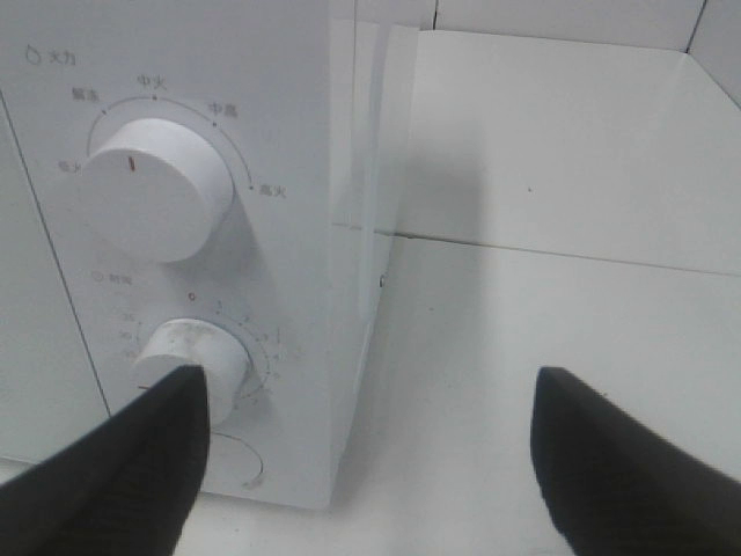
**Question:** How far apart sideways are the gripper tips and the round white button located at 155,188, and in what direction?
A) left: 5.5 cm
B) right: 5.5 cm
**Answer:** A

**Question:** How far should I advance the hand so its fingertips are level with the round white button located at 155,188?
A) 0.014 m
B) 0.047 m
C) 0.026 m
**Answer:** B

